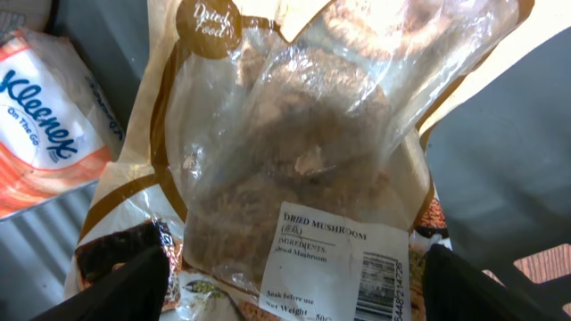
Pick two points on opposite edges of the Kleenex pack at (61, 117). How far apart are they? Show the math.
Real size ≈ 5.4 cm
Opposite edges: (61, 37), (61, 193)
Size in pixels = 193 - 37 = 156 px
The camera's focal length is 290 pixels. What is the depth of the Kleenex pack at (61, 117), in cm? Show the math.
Depth = focal length · real size / size in pixels = 290 · 5.4 / 156 = 10.0 cm
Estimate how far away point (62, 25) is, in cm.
10.7
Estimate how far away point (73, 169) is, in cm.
9.7
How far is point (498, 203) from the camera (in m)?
0.140
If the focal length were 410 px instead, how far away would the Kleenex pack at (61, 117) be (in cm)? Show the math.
Depth = focal length · real size / size in pixels = 410 · 5.4 / 156 = 14.2 cm
